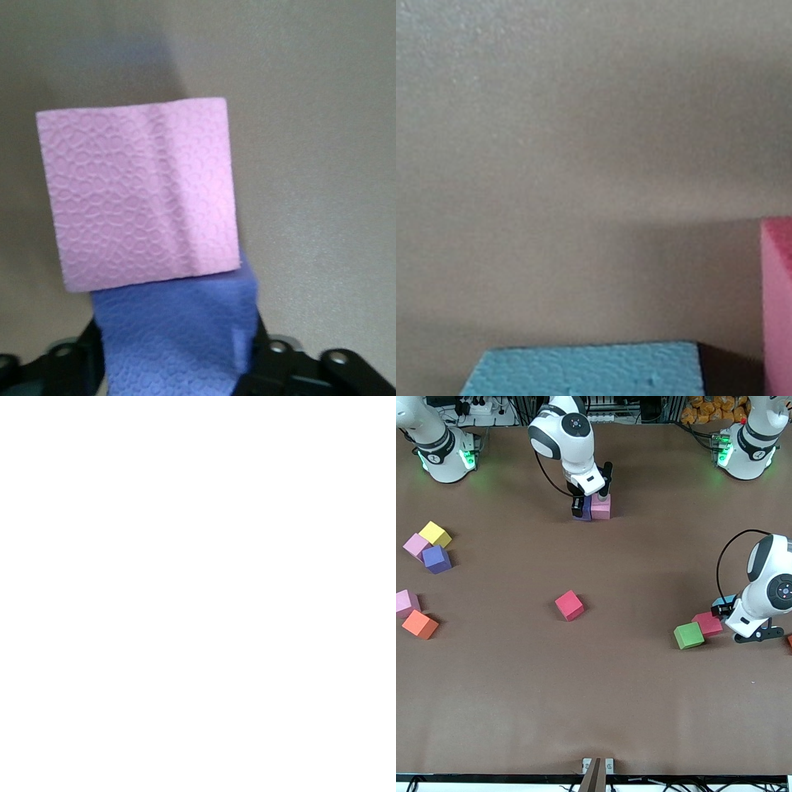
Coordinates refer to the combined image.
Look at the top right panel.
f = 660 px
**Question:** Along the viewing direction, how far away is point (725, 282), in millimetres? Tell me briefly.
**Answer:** Point (725, 282) lies at roughly 174 millimetres from the camera.

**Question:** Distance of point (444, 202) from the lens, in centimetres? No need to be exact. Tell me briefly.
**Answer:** The camera is separated from point (444, 202) by 18 centimetres.

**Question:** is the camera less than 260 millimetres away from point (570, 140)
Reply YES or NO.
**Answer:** YES

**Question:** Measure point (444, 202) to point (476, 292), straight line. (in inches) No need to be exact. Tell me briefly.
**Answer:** Point (444, 202) and point (476, 292) are 1 inch apart.

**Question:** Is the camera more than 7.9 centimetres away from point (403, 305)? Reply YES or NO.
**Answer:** YES

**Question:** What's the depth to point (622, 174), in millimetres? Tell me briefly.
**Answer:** The depth of point (622, 174) is 170 millimetres.

